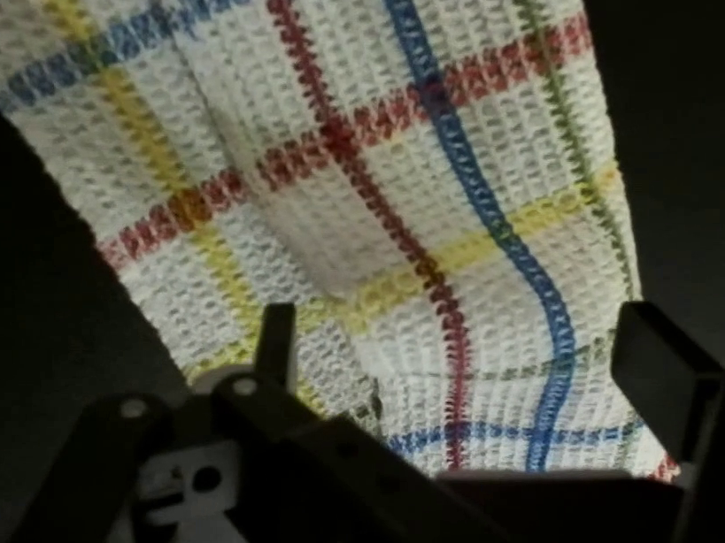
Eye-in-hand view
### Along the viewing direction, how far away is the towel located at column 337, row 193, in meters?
Approx. 0.172 m

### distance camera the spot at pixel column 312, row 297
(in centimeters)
Approx. 18.8 cm

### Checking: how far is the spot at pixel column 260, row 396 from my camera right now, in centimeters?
Approx. 11.4 cm

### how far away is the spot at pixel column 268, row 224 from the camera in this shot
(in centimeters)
Approx. 17.5 cm

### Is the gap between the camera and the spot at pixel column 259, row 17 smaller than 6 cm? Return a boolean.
False

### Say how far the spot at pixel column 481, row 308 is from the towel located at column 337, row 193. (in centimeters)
Approx. 5.3 cm

